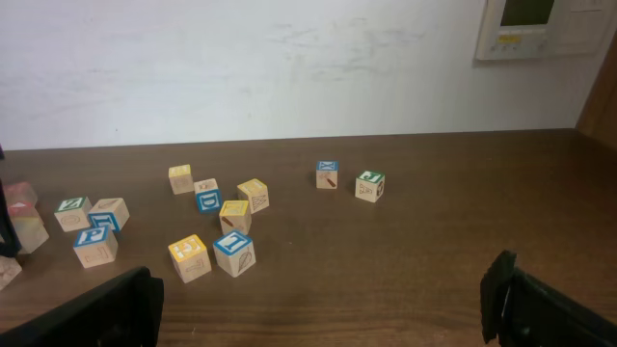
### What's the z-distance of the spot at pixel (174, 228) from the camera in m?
About 0.401 metres.

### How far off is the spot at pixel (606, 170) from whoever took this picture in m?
About 0.513 metres.

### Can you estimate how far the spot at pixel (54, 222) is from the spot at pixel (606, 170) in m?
About 0.845 metres.

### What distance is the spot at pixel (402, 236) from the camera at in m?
About 0.378 metres.

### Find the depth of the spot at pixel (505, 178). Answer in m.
About 0.495 metres.

